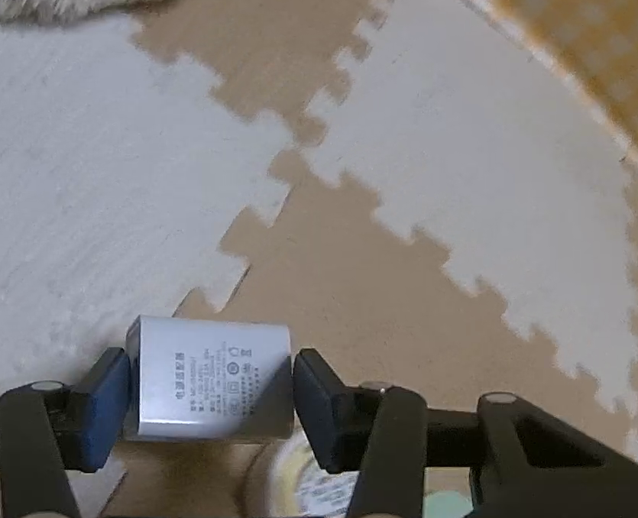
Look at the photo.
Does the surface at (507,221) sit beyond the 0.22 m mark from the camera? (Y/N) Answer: Y.
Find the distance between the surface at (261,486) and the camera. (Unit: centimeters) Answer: 17.6 cm.
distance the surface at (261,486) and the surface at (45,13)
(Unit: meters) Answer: 0.209 m.
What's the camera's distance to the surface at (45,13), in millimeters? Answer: 209 mm.
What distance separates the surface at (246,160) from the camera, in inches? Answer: 9.7 in.
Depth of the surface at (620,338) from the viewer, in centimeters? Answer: 36.2 cm.
